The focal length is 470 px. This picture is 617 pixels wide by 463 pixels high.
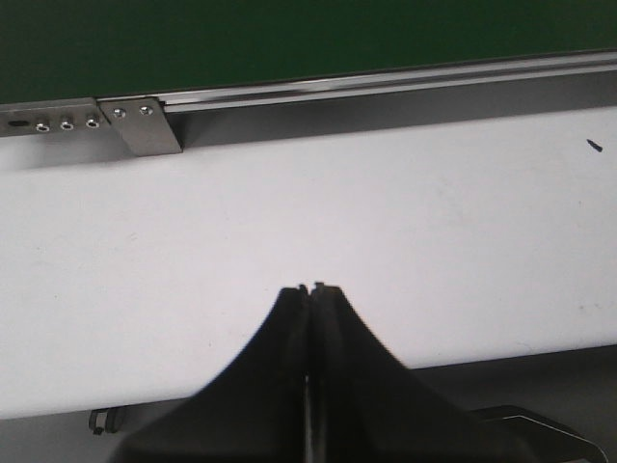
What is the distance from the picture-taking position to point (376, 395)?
0.224ft

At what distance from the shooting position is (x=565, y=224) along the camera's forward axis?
0.333 m

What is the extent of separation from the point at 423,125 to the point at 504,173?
68mm

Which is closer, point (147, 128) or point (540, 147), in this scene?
point (147, 128)

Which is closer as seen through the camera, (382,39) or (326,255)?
(382,39)

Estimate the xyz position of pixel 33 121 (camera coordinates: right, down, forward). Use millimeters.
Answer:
(-163, -53, 282)

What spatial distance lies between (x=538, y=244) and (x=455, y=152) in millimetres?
86

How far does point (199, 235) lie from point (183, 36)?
5.07 inches

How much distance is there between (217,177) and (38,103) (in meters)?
0.117

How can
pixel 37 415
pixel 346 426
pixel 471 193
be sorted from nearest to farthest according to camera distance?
pixel 346 426 < pixel 37 415 < pixel 471 193

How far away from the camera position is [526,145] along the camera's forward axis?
354 mm

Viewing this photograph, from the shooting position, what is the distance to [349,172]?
1.126 feet

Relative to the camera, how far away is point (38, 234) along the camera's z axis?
0.321 metres

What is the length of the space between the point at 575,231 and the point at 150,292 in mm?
291

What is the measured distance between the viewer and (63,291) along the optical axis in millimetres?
309

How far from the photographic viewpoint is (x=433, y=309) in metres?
0.310

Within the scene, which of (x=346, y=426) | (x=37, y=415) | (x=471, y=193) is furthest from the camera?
(x=471, y=193)

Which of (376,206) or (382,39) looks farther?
(376,206)

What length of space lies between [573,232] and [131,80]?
30.7 cm

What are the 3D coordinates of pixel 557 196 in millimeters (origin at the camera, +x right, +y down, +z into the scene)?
(177, -10, 340)

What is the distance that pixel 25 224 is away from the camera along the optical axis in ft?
1.062

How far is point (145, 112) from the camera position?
29.1cm

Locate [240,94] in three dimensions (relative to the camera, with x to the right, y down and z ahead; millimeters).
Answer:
(-42, -71, 289)
